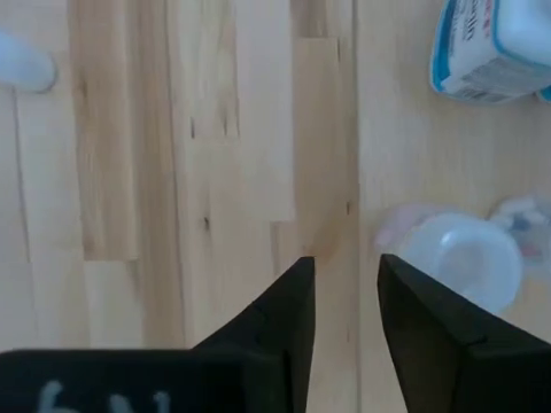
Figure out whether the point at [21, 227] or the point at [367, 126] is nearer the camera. point at [367, 126]
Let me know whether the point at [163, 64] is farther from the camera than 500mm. nope
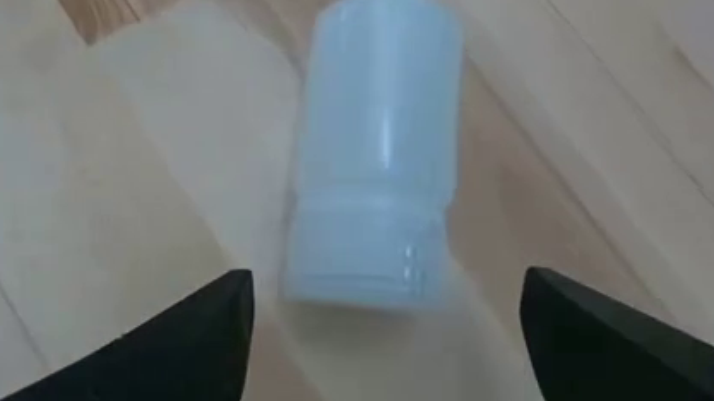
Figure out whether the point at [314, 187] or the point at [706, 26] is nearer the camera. point at [314, 187]
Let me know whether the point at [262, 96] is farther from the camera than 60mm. yep
